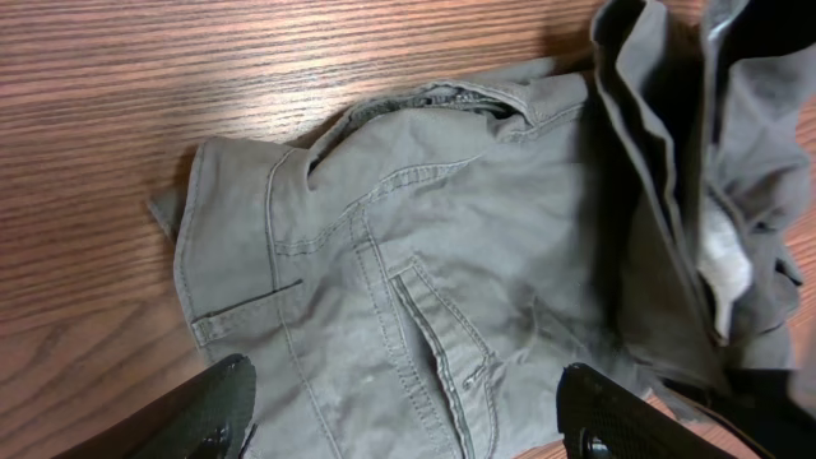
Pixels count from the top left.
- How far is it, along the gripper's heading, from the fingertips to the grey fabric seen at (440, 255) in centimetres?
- 12.7 cm
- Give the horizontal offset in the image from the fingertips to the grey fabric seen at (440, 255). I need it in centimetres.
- 1.7 cm to the right
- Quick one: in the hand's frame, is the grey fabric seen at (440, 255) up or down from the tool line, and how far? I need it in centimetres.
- 4.0 cm down
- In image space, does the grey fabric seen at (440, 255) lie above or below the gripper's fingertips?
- above
